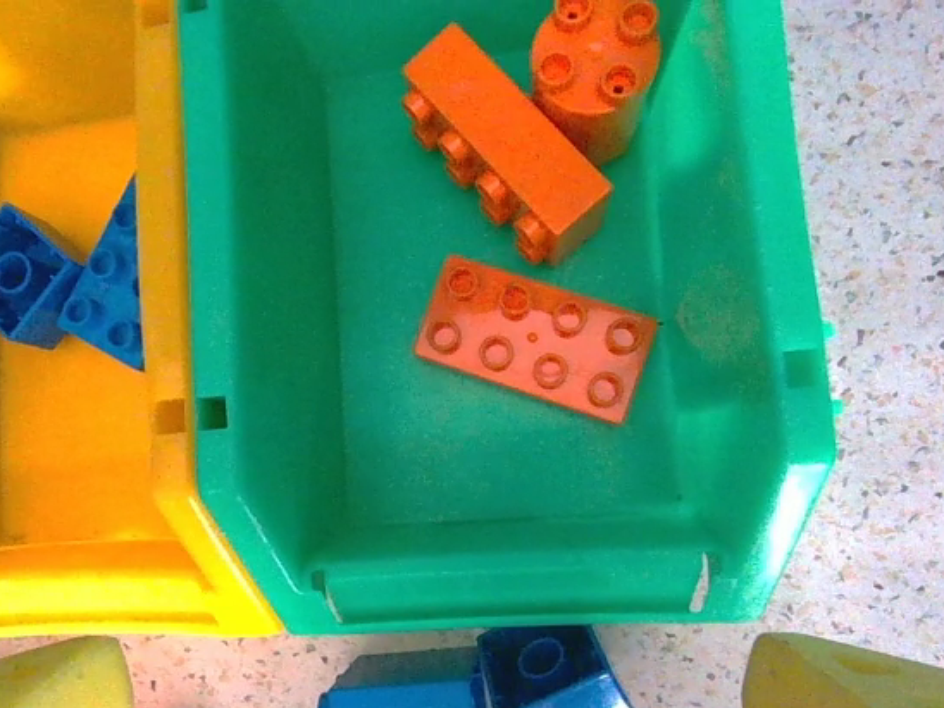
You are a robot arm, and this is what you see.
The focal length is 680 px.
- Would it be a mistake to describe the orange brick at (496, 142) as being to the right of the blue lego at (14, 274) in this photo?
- No
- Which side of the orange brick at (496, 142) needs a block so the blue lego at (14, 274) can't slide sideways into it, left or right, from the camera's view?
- Left
